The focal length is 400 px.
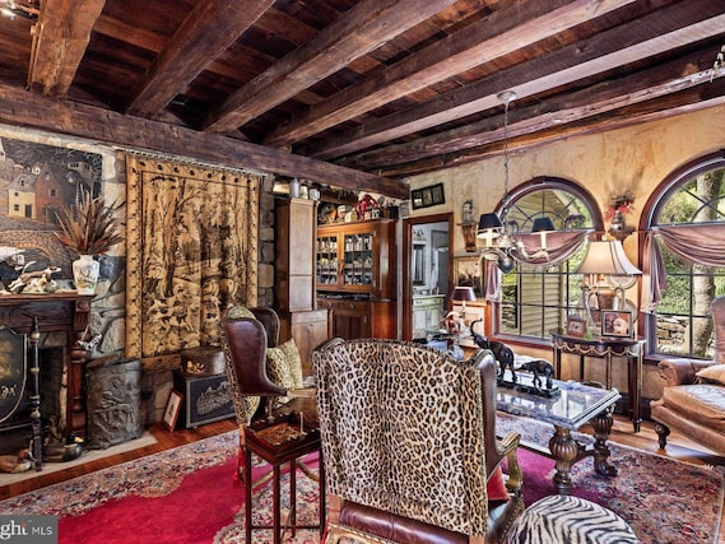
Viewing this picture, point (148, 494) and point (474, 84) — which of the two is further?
point (474, 84)

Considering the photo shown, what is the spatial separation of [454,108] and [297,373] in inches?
97.2

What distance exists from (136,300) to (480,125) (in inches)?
142

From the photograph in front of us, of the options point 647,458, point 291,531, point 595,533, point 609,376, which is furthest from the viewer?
point 609,376

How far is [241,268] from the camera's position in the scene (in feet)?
14.4

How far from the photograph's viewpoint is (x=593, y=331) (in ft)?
13.5

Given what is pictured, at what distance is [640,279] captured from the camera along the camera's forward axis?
3876 millimetres

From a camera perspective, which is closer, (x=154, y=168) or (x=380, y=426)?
(x=380, y=426)

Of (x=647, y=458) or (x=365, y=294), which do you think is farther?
(x=365, y=294)

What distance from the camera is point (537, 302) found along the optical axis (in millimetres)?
4844

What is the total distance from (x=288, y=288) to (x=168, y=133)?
196 cm

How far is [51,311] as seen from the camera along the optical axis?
3.20 metres

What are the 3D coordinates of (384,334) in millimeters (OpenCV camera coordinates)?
(338, 949, 6081)

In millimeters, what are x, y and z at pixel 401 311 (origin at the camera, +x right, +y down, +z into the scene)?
(606, 597, 6040)

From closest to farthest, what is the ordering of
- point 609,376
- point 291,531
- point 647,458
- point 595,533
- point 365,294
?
1. point 595,533
2. point 291,531
3. point 647,458
4. point 609,376
5. point 365,294

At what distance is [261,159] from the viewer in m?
4.11

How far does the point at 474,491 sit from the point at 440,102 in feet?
9.53

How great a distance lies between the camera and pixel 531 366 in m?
2.76

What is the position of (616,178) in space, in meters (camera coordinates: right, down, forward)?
(2.60, -0.95, 4.01)

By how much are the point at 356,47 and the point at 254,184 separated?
8.33 feet

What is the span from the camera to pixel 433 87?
10.5ft

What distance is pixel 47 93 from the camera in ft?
9.49

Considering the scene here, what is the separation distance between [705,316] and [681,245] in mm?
756
